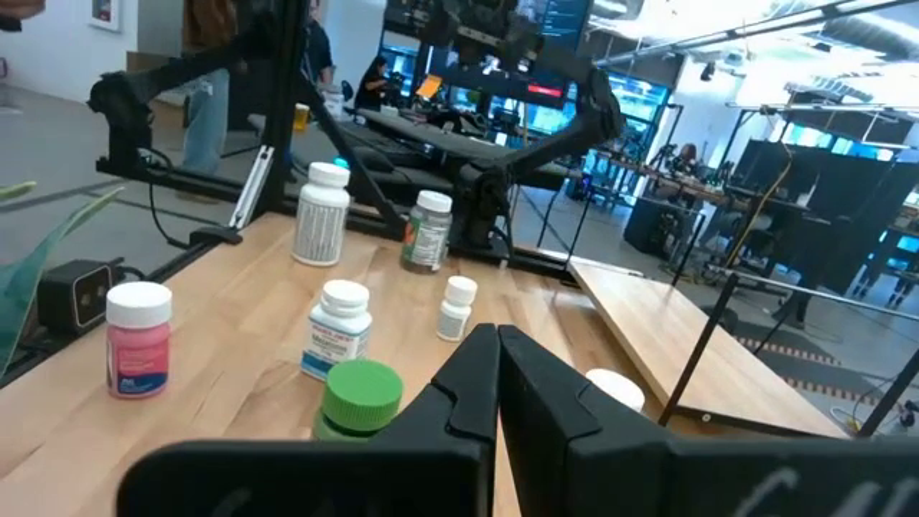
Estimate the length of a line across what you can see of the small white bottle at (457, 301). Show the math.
True size ~ 7.3 cm
Edges: (448, 339), (464, 278)
Size in pixels = sqrt((464 - 448)**2 + (339 - 278)**2) = 63 px
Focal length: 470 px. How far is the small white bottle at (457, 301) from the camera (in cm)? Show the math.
Depth = focal length * true size / size in pixels = 470 * 7.3 / 63 = 54.5 cm
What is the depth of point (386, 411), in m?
0.25
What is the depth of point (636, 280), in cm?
80.6
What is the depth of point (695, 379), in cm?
49.2
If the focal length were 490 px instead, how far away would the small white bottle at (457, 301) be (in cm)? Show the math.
Depth = focal length * true size / size in pixels = 490 * 7.3 / 63 = 56.8 cm
